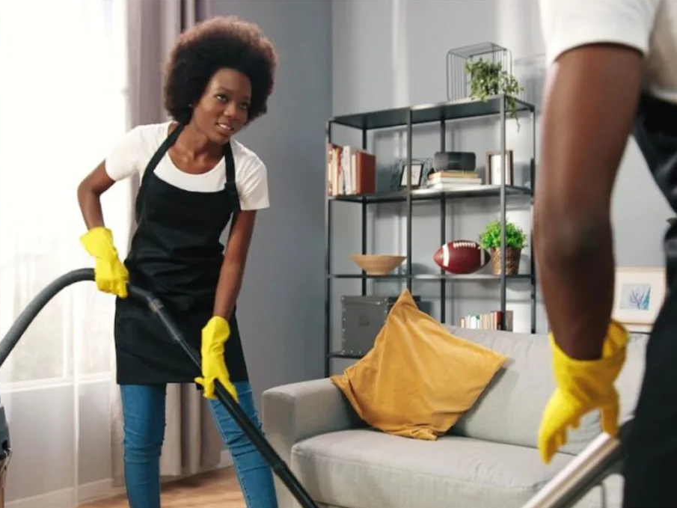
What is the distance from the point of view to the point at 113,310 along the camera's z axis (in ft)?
11.2

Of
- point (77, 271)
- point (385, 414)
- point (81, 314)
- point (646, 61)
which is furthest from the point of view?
point (81, 314)

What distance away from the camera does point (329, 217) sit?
4301 mm

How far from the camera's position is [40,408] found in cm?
318

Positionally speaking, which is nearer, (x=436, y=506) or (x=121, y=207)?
(x=436, y=506)

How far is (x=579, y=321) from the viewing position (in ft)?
2.56

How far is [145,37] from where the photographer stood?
3.56 m

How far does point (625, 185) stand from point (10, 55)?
2.73m

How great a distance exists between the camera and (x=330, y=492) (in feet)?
8.32

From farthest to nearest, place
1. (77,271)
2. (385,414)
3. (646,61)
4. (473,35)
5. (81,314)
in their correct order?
(473,35), (81,314), (385,414), (77,271), (646,61)

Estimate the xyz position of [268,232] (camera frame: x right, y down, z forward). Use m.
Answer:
(-0.39, -0.12, 4.34)

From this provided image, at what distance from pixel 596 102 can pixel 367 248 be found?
3852 mm

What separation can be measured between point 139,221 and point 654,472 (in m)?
1.86

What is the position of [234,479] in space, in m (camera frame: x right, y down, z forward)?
(-0.51, 1.11, 3.82)

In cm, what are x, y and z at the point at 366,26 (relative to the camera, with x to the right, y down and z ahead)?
(17, -135, 462)

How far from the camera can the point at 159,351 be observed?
7.20ft

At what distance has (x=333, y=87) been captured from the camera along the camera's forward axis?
4770mm

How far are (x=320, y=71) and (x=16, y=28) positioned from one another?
2.01 meters

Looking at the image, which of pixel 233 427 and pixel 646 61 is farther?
pixel 233 427

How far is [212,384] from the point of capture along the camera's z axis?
208 cm

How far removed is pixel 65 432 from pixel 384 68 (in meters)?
2.63

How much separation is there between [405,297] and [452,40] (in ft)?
6.13
